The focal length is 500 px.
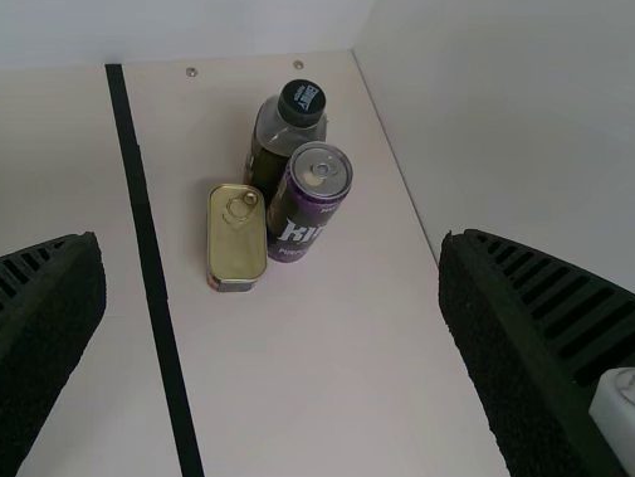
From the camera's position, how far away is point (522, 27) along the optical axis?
410 mm

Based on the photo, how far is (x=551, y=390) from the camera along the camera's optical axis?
70 mm

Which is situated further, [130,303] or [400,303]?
[400,303]

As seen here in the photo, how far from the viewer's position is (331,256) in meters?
0.549

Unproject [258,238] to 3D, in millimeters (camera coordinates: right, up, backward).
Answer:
(-58, 0, -483)

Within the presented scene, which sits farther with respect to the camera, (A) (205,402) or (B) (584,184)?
(A) (205,402)

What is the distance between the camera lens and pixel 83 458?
41.5cm

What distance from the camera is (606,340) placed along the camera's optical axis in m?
0.076

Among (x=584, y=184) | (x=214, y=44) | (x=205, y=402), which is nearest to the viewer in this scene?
(x=584, y=184)

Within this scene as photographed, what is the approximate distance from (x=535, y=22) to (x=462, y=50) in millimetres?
92

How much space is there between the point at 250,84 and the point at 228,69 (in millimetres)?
35

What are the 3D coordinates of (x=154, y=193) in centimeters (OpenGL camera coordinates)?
(-17.4, 4.8, -52.1)

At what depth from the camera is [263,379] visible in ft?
1.572

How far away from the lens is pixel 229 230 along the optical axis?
0.479 meters

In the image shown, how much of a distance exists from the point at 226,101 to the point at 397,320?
12.79 inches

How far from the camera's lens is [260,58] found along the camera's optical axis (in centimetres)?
62.9

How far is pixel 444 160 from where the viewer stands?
1.782 ft

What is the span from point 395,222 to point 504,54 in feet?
0.737

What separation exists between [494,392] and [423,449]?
1.481 feet

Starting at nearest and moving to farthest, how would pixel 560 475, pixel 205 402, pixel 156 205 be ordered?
pixel 560 475, pixel 205 402, pixel 156 205

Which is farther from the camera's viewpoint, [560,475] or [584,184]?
[584,184]

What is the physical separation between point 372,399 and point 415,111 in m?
0.322

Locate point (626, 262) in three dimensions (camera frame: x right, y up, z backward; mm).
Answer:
(230, -18, -371)
